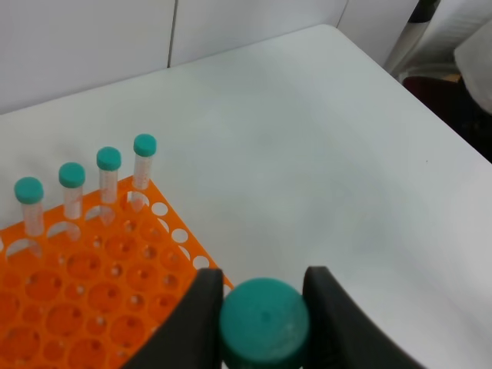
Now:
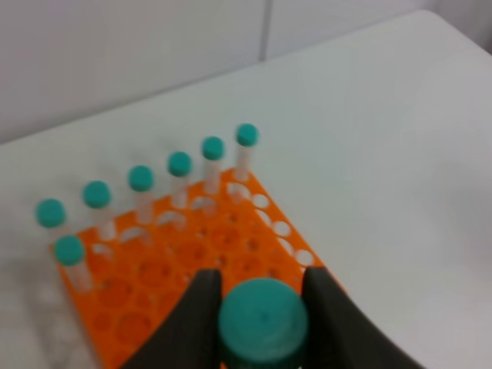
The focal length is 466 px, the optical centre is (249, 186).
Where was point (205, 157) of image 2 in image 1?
[100, 167]
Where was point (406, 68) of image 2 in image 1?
[304, 80]
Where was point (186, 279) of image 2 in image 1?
[80, 290]
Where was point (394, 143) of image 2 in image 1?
[291, 152]
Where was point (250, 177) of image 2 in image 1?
[149, 185]
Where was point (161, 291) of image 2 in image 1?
[51, 304]
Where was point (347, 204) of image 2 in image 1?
[245, 210]
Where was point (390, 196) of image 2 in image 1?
[285, 203]
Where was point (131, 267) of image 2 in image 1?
[19, 281]
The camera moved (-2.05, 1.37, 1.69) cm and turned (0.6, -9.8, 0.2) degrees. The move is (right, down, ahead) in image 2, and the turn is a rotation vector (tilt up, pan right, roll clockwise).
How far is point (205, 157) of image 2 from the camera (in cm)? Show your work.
In image 1: (100, 167)
Lens distortion: small
Without the rotation = (100, 167) rotated by (-0.6, 9.8, -0.2) degrees = (184, 173)
Disparity in x = 184 - 205 = -21 px
Pixels from centre = 184 - 249 = -65 px
Depth = (focal length × move right - pixels from centre × move ahead) / disparity = (466 × (-2.05) - (-65) × 1.69) / (-21) = (-955.3 - (-109.85)) / (-21) = -845.45 / (-21) = 40.3 cm
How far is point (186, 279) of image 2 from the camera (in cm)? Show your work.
In image 1: (80, 290)
Lens distortion: small
Without the rotation = (80, 290) rotated by (-0.6, 9.8, -0.2) degrees = (166, 291)
Disparity in x = 166 - 186 = -20 px
Pixels from centre = 166 - 249 = -83 px
Depth = (focal length × move right - pixels from centre × move ahead) / disparity = (466 × (-2.05) - (-83) × 1.69) / (-20) = (-955.3 - (-140.27)) / (-20) = -815.03 / (-20) = 40.8 cm
